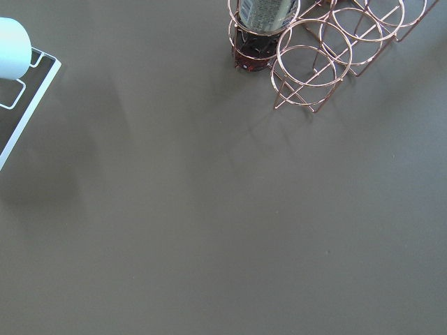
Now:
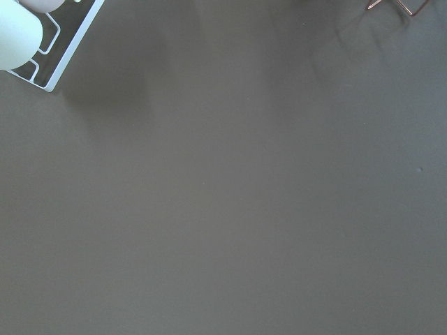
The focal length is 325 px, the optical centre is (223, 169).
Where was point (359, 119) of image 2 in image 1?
[273, 209]
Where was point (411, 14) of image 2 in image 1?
[314, 111]
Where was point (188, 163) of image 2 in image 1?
[119, 259]
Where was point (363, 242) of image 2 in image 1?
[282, 324]
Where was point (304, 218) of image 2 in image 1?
[228, 305]
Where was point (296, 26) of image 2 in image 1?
[214, 125]
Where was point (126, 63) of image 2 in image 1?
[59, 165]
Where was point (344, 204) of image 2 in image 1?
[263, 289]
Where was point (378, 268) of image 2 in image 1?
out of view
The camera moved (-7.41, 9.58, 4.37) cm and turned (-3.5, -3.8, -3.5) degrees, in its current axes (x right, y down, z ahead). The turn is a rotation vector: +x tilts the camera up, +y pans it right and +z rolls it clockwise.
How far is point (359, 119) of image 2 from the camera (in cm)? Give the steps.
In image 1: (273, 209)
Lens distortion: small
With the camera's turn undone = (273, 209) rotated by (3.5, 3.8, 3.5) degrees = (293, 193)
Parallax in y = 193 - 119 = 74 px
Pixels from centre = 193 - 169 = 24 px
Depth = (focal length * move down - pixels from centre * move ahead) / parallax = (325 * 9.58 - 24 * 4.37) / 74 = (3113.5 - 104.88) / 74 = 3008.62 / 74 = 40.7 cm
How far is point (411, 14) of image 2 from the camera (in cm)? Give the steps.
In image 1: (314, 111)
Lens distortion: small
With the camera's turn undone = (314, 111) rotated by (3.5, 3.8, 3.5) degrees = (343, 95)
Parallax in y = 95 - 14 = 81 px
Pixels from centre = 95 - 169 = -74 px
Depth = (focal length * move down - pixels from centre * move ahead) / parallax = (325 * 9.58 - (-74) * 4.37) / 81 = (3113.5 - (-323.38)) / 81 = 3436.88 / 81 = 42.4 cm
